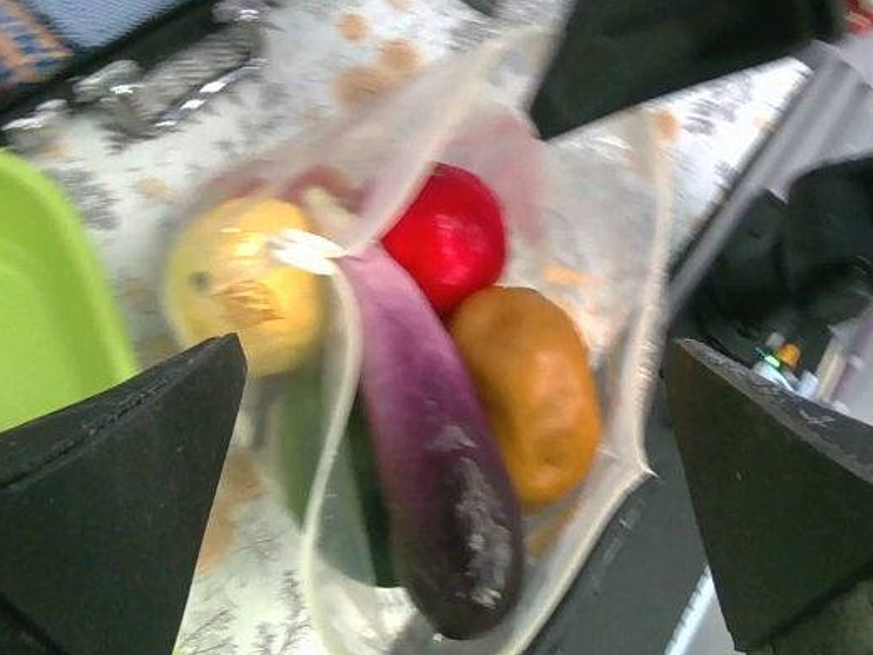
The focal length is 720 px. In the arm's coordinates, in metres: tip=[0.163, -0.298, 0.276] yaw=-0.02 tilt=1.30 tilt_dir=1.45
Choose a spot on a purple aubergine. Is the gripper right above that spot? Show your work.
Purple aubergine: at (427, 440)
Spot straight below the gripper: (334, 443)
Offset right in the image ≈ 0.025 m
Offset up in the image ≈ -0.001 m
Image right, in the arm's axes = (cos(yaw), sin(yaw)) = (cos(-0.02), sin(-0.02)) = (1.000, -0.020)
Image up, in the arm's axes = (-sin(yaw), cos(yaw)) = (0.020, 1.000)
Move = offset right × image right + offset up × image up = 0.025 × (1.000, -0.020) + (-0.001) × (0.020, 1.000) = (0.025, -0.002) m
Goal = tip + move = (0.163, -0.298) + (0.025, -0.002) = (0.188, -0.300) m
Distance to move = √(0.025² + (-0.002)²) = 0.025 m
Lined up (within 0.02 m)? 0.025 ≥ 0.02, so no
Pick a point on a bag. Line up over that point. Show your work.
Bag: at (602, 214)
Spot straight below the gripper: (334, 443)
Offset right in the image ≈ 0.209 m
Offset up in the image ≈ 0.200 m
Image right, in the arm's axes = (cos(yaw), sin(yaw)) = (cos(-0.02), sin(-0.02)) = (1.000, -0.020)
Image up, in the arm's axes = (-sin(yaw), cos(yaw)) = (0.020, 1.000)
Move = offset right × image right + offset up × image up = 0.209 × (1.000, -0.020) + 0.200 × (0.020, 1.000) = (0.213, 0.196) m
Goal = tip + move = (0.163, -0.298) + (0.213, 0.196) = (0.376, -0.102) m
Distance to move = √(0.213² + 0.196²) = 0.289 m
Already lined up (within 0.02 m)? 0.289 ≥ 0.02, so no
